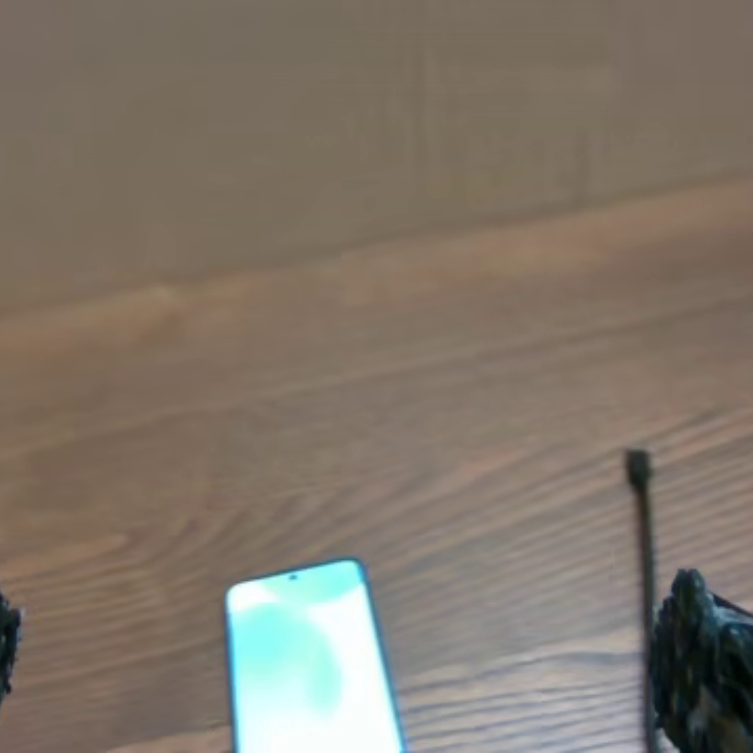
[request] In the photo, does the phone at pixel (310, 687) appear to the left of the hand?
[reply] yes
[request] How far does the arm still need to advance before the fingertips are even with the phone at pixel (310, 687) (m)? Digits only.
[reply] 0.152
